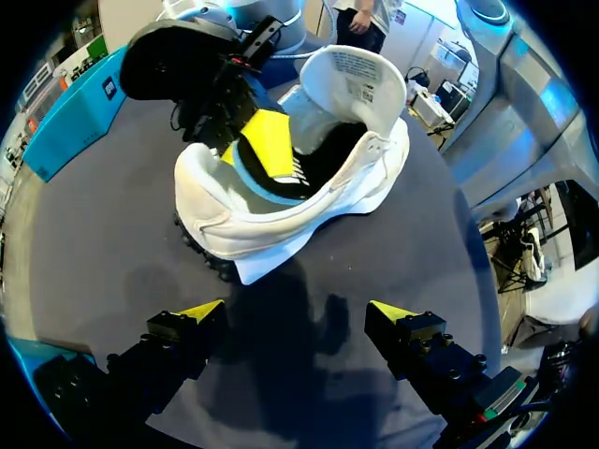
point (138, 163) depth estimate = 21.0 centimeters
